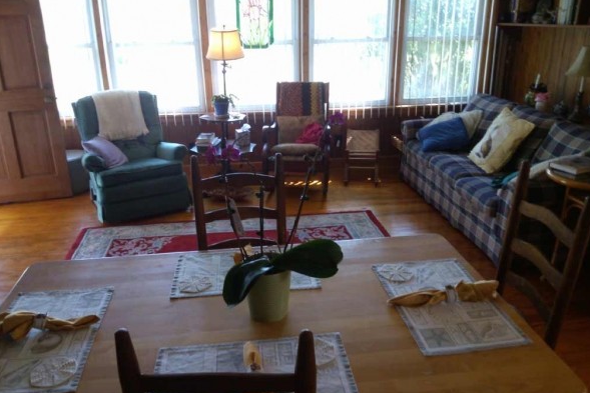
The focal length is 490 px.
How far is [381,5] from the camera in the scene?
4741mm

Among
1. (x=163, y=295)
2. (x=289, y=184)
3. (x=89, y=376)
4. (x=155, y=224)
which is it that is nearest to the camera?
(x=89, y=376)

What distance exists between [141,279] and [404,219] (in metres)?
2.68

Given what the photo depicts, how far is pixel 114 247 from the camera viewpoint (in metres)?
3.48

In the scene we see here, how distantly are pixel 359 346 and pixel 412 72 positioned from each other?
415cm

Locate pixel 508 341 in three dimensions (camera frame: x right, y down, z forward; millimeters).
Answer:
(564, 384, 1297)

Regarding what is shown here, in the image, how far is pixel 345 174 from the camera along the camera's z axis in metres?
4.77

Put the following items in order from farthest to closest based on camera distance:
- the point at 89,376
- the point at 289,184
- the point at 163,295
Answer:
the point at 289,184 > the point at 163,295 > the point at 89,376

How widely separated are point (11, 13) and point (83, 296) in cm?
341

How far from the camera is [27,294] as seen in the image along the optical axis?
1.56m

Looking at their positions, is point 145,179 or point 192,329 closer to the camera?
point 192,329

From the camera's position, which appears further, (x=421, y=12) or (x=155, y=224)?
(x=421, y=12)

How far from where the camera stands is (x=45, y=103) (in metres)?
4.20

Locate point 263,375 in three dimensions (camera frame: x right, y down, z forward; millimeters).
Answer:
(-54, 314, 861)

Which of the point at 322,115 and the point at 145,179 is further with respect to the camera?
the point at 322,115

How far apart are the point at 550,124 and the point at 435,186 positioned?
3.10ft

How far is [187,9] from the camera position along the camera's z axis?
4.59 m

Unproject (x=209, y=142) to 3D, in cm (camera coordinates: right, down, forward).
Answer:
(-74, -47, 428)

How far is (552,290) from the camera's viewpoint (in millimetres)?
2869

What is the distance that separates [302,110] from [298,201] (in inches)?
38.4

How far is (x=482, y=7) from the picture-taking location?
4.84 metres

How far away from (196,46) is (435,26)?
2.33 m

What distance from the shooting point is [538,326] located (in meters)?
2.55
